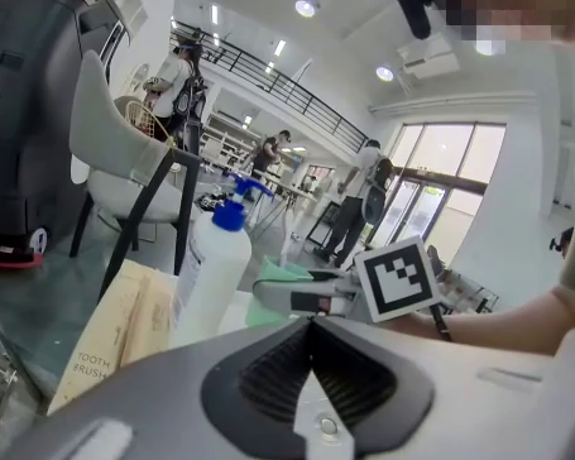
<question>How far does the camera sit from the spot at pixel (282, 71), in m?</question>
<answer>4.799</answer>
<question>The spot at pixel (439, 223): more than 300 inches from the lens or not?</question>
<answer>no</answer>
